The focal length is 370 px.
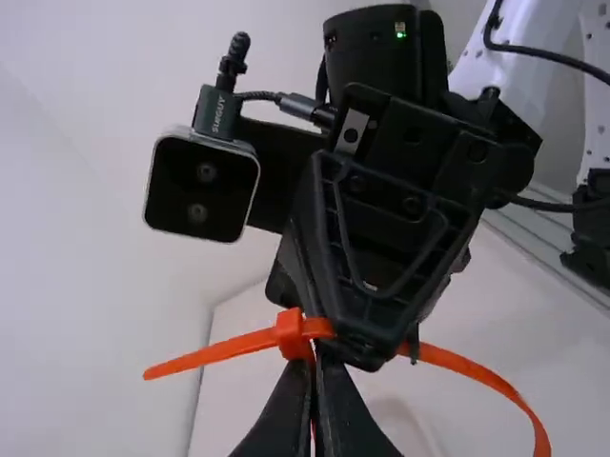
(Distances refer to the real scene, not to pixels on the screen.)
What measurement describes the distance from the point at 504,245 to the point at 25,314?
0.78 meters

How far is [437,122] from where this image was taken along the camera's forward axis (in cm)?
14.5

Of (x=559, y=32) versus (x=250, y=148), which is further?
(x=559, y=32)

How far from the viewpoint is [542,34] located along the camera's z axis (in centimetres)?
25.7

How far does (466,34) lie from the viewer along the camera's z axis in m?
0.80

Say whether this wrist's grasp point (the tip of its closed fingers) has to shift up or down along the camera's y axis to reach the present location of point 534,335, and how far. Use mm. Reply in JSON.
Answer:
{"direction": "down", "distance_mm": 106}

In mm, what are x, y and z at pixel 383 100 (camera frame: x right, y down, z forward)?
(28, -52, 147)

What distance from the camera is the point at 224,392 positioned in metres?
0.72

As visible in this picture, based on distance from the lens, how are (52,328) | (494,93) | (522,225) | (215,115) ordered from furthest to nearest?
(522,225), (52,328), (494,93), (215,115)

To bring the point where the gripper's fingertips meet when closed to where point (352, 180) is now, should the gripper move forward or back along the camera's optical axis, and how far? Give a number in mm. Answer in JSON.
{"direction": "forward", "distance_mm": 41}

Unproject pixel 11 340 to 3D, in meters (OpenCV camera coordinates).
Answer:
(-0.401, 0.144, 0.491)

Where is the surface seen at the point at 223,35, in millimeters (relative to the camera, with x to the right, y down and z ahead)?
(-186, -407, 765)

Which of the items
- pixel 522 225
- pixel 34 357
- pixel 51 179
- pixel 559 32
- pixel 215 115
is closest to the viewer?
pixel 215 115

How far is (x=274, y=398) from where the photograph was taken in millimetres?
67

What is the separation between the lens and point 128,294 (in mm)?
748

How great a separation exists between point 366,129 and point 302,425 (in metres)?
0.12

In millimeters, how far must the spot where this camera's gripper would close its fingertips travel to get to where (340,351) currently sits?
19

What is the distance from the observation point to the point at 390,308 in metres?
0.09

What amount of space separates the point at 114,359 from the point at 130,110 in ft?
1.69

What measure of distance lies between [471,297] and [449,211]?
0.53m

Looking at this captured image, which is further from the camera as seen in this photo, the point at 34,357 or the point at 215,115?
the point at 34,357

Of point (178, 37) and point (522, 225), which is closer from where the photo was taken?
point (522, 225)

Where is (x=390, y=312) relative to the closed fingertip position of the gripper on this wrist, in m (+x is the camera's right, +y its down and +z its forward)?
(0.017, -0.016, -0.009)

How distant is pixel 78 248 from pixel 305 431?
0.76 metres

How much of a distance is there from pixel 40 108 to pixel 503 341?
0.98 meters

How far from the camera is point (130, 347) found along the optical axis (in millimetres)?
674

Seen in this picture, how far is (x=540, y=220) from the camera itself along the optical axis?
0.63m
